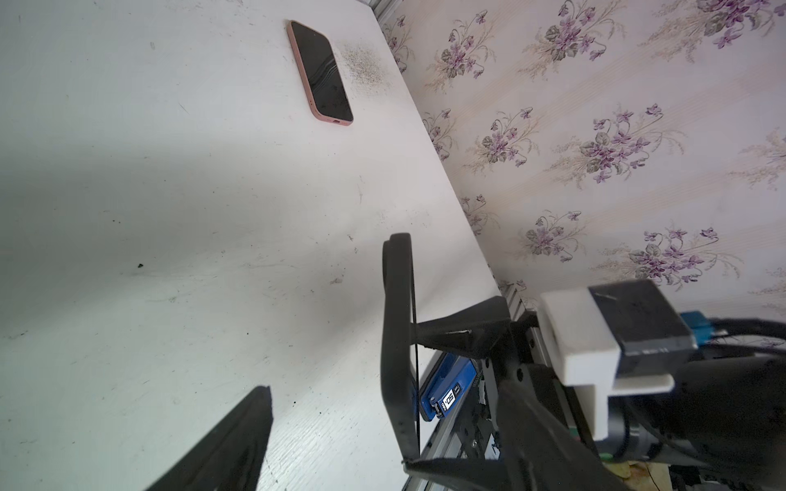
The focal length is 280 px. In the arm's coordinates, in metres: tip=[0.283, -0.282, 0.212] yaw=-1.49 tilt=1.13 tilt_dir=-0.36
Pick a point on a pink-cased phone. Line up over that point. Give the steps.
Pink-cased phone: at (320, 116)
Where the gripper would land: (222, 399)
Offset right in the image ≈ 0.041 m
Offset up in the image ≈ 0.341 m
Image right, in the arm's axes = (cos(yaw), sin(yaw)) = (cos(-1.49), sin(-1.49)) = (0.081, -0.997)
Image up, in the arm's axes = (-sin(yaw), cos(yaw)) = (0.997, 0.081)
Move = offset right * image right + offset up * image up = 0.041 * (0.081, -0.997) + 0.341 * (0.997, 0.081) = (0.343, -0.013) m
Target = tip + move = (0.283, -0.282) + (0.343, -0.013) = (0.626, -0.295) m
Distance to move = sqrt(0.343^2 + (-0.013)^2) = 0.343 m
Lined up before the move (within 0.02 m)? 0.343 >= 0.02, so no
